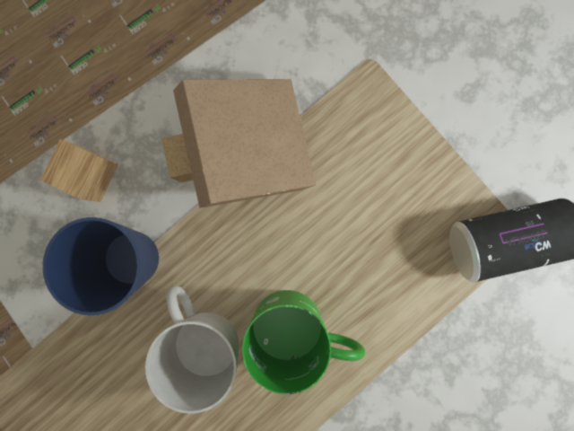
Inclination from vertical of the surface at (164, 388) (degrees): 3°
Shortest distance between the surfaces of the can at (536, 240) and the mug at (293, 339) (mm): 132 mm
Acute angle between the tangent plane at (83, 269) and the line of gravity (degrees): 7°
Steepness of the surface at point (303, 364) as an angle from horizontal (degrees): 90°
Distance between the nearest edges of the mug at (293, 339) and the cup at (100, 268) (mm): 108 mm
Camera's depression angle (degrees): 88°
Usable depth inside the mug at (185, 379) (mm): 82 mm
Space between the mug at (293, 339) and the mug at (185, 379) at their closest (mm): 10 mm
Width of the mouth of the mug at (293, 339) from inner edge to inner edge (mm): 78 mm
